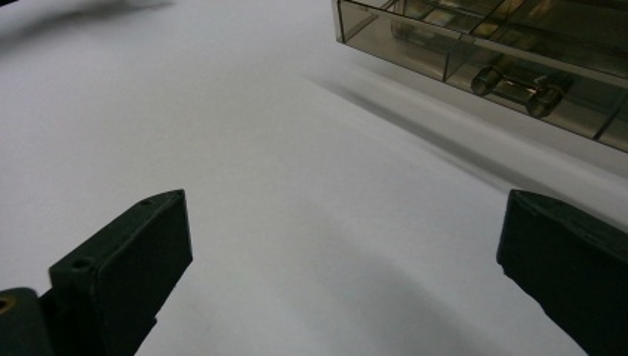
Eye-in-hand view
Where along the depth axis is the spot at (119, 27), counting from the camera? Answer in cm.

35.0 centimeters

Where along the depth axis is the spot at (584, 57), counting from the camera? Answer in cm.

17.5 centimeters

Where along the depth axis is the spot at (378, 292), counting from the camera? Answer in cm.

14.1 centimeters

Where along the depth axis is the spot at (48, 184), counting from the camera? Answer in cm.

21.1 centimeters

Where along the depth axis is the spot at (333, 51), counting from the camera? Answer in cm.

26.5 centimeters

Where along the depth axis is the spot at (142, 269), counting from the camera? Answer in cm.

6.9 centimeters

